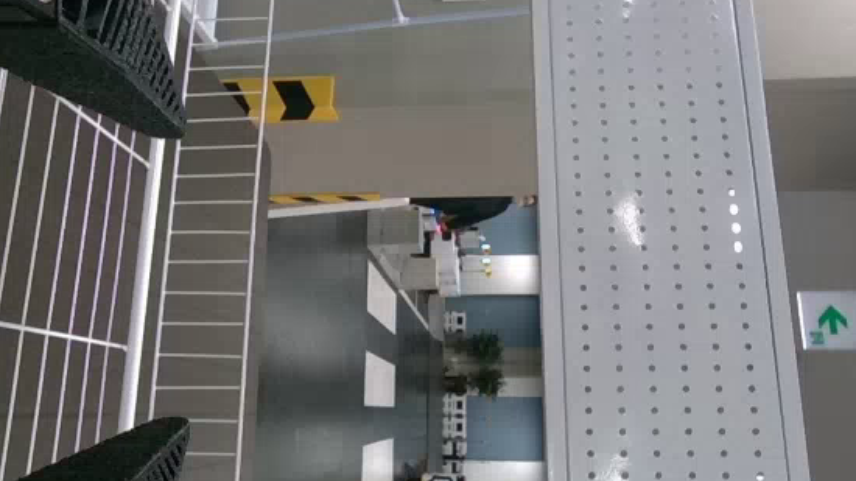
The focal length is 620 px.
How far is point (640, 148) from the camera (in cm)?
51.6
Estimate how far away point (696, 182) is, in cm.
50.6
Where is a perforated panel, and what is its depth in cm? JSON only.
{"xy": [668, 262], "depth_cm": 49.4}
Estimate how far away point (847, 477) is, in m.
2.17
